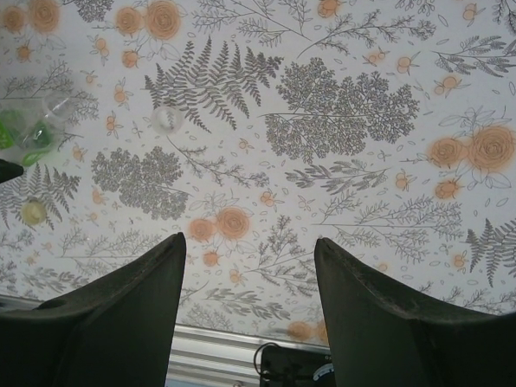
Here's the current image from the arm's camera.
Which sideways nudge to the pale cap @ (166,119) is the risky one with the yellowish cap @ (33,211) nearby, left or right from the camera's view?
left
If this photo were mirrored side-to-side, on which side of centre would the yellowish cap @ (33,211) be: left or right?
right
